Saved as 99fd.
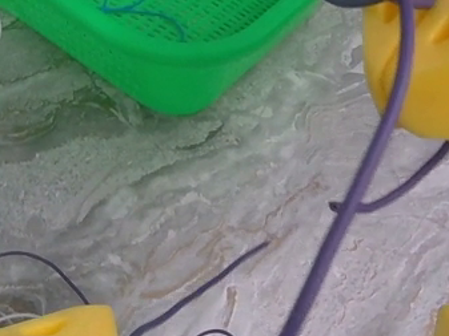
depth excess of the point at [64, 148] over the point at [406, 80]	27.4 cm
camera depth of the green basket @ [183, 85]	32.3 cm
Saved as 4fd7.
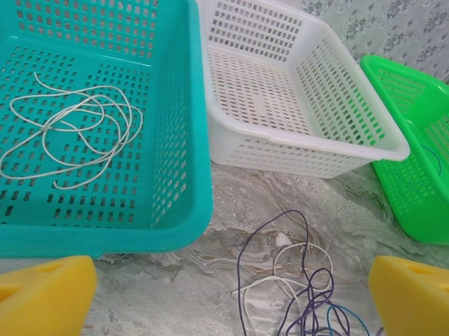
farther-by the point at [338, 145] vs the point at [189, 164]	8.0 cm
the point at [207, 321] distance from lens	24.0 cm
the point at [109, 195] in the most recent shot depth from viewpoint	26.8 cm
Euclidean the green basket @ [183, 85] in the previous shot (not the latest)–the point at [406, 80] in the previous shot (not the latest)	25.5 cm
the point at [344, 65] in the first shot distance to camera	42.4 cm
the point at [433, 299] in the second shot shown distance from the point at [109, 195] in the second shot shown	26.1 cm
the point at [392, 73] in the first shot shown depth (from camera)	7.9 cm
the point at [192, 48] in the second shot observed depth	28.3 cm
